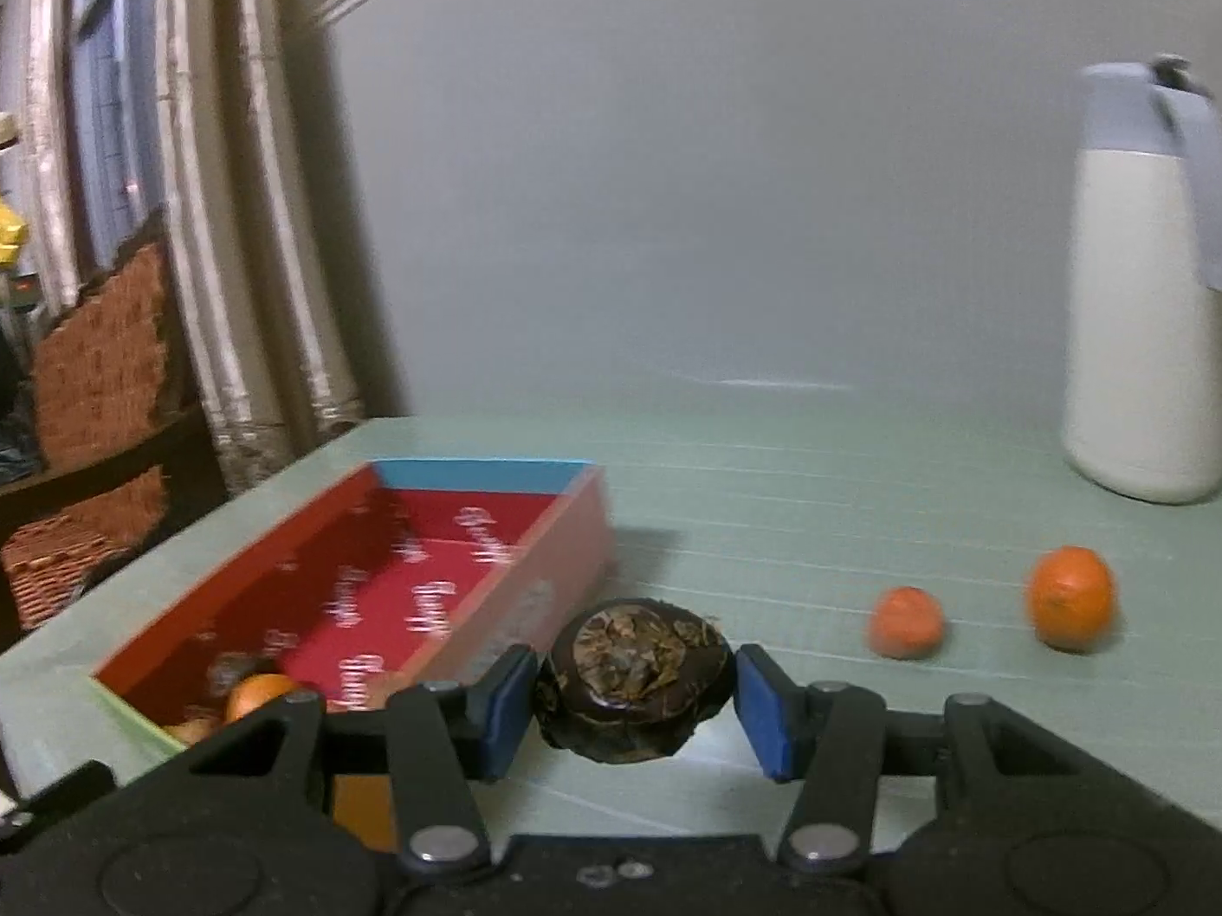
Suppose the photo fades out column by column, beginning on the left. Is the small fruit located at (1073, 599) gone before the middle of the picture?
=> No
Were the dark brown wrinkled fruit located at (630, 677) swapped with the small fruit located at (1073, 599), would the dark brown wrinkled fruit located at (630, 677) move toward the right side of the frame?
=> Yes
